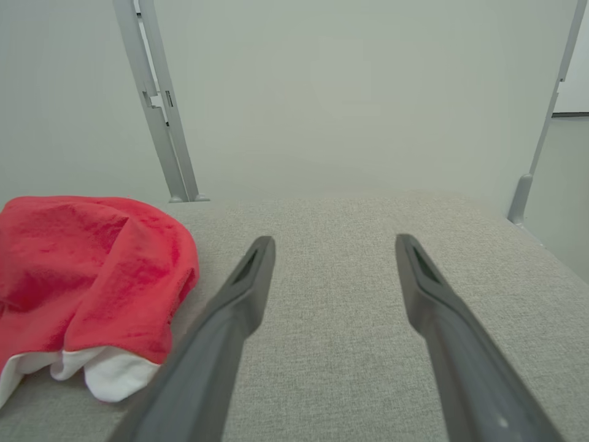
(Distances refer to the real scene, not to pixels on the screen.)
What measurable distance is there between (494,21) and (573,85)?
10.102 ft

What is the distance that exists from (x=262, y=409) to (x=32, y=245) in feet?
0.752

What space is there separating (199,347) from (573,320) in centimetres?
32.0

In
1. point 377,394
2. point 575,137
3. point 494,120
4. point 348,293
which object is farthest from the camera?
point 575,137

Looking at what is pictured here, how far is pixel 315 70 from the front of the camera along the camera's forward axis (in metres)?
0.700

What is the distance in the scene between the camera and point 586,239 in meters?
1.296

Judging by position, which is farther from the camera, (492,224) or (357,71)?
(357,71)

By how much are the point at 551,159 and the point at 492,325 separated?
2559mm

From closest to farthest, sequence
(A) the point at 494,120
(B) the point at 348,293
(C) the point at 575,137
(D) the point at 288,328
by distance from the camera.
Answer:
(D) the point at 288,328
(B) the point at 348,293
(A) the point at 494,120
(C) the point at 575,137

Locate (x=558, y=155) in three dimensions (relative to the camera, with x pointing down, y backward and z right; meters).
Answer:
(-0.508, -2.108, 2.020)

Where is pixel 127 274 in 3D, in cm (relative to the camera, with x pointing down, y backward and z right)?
(4.1, -24.1, -12.6)

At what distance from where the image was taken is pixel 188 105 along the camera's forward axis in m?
0.733

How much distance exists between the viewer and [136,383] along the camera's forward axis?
0.200m

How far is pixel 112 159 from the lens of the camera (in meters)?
0.793

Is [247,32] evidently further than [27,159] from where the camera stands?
No

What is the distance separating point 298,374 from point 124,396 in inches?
4.38

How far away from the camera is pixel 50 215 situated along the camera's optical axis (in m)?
0.277

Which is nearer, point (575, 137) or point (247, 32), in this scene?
point (247, 32)

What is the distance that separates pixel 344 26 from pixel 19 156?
2.768 ft

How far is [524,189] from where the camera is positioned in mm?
849

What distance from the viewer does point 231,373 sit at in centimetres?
7.2

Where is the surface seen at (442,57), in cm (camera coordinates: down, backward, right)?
(-39.2, -68.8, 35.2)

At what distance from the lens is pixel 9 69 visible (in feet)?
2.259
